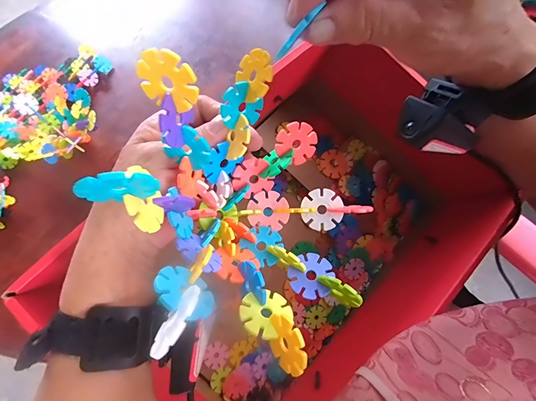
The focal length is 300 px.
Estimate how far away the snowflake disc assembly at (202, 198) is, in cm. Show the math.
Edges: (157, 48), (157, 360)
Physical span ≈ 18.6 cm
Span in pixels = 360 − 48 = 312 px
Distance from the camera = focal length × physical span / span in pixels = 300 × 18.6 / 312 = 17.9 cm
